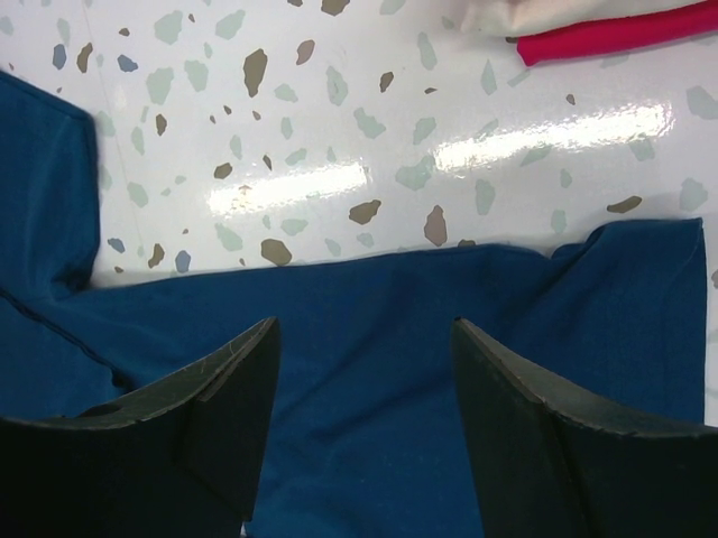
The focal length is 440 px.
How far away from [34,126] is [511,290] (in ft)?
1.082

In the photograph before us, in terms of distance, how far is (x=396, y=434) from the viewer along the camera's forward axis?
0.256m

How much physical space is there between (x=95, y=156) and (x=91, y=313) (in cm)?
10.9

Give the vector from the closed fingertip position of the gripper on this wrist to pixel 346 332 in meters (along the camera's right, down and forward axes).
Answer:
(-0.011, 0.014, 0.103)

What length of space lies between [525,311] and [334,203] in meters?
0.116

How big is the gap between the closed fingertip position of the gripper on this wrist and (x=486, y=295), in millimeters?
98

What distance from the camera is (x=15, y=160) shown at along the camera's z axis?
0.312 metres

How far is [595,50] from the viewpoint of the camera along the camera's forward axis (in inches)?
7.11

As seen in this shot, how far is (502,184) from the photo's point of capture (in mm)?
215

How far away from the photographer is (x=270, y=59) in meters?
0.239

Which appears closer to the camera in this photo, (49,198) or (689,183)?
(689,183)

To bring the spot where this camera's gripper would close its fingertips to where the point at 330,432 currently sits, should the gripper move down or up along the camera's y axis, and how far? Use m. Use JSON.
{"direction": "down", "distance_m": 0.078}

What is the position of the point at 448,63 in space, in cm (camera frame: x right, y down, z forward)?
(3.8, -10.2, 21.1)

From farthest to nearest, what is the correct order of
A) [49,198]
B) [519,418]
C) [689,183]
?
[49,198] > [689,183] > [519,418]

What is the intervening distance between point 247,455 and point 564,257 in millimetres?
169

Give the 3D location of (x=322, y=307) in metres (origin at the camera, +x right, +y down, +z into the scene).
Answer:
(-0.026, 0.018, 0.255)

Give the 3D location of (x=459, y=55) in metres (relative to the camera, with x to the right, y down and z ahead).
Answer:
(0.043, -0.105, 0.208)

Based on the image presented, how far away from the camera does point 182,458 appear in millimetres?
71

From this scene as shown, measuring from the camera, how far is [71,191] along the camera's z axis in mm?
295

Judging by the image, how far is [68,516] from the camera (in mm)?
50

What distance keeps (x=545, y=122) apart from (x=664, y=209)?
65 millimetres

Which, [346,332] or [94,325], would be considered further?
[94,325]

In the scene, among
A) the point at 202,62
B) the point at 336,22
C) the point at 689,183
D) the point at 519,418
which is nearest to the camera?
the point at 519,418

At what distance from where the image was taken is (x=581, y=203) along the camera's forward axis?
205 millimetres

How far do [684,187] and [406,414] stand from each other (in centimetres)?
17.6

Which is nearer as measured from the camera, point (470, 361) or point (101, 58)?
point (470, 361)

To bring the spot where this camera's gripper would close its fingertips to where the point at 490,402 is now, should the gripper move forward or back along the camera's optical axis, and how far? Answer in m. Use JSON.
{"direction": "back", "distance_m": 0.048}
